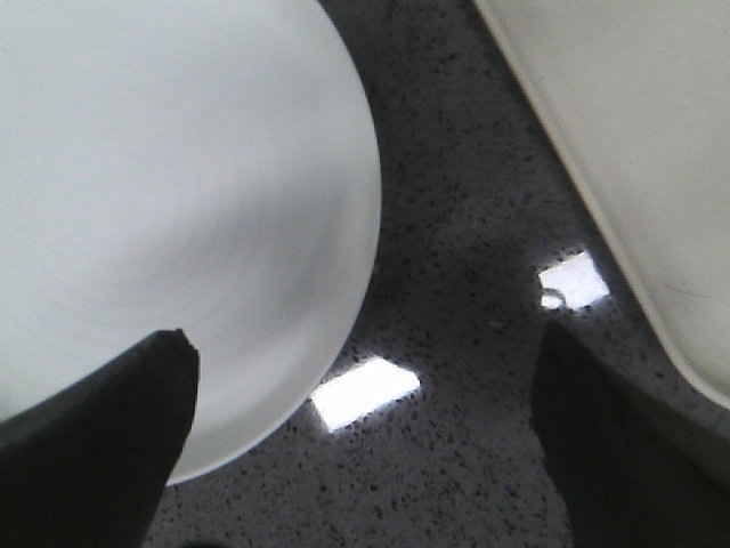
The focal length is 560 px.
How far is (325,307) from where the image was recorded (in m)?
0.18

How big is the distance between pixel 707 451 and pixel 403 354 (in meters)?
0.12

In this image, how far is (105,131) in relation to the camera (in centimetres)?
19.0

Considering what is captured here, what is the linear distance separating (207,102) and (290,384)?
96mm

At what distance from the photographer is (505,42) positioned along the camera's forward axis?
6.52 inches

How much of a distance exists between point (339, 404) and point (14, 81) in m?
0.15

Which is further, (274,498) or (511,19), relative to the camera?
(274,498)

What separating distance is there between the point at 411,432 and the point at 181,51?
14.6 centimetres

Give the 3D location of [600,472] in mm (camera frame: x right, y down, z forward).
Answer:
(37, 35, 88)

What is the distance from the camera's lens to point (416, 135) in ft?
0.59

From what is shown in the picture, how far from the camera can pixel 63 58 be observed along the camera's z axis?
19.0 centimetres

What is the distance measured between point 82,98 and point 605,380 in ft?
0.60

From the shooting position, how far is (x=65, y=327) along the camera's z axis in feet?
0.64

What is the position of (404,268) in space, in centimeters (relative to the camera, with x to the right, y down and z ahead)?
(1.3, 0.7, 18.2)

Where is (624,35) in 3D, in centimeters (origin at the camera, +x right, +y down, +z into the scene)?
(7.7, -6.3, 16.8)

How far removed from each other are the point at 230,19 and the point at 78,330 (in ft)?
0.38

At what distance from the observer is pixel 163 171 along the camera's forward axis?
0.617 feet

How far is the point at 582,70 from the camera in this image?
17.1cm

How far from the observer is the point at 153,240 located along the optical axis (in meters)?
0.19
